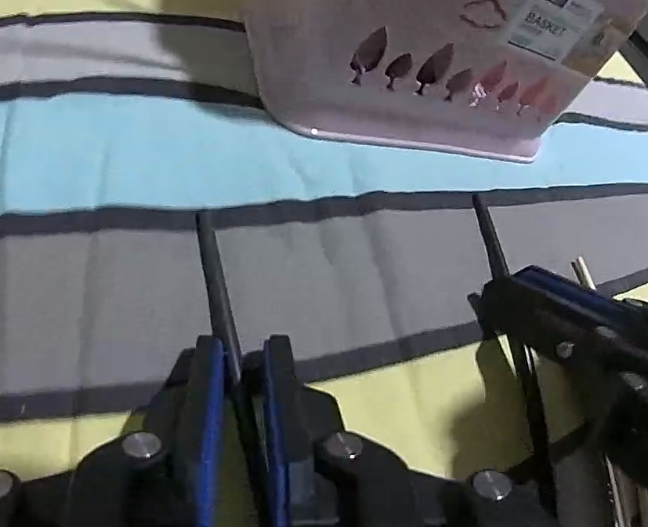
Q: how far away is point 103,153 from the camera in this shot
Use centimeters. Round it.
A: Around 13 cm.
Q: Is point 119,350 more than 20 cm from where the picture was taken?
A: nope
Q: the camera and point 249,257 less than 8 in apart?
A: yep
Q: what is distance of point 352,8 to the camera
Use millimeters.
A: 134 mm, roughly.
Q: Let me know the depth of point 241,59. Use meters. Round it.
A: Around 0.18 m.
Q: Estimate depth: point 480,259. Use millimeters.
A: I'd estimate 174 mm.
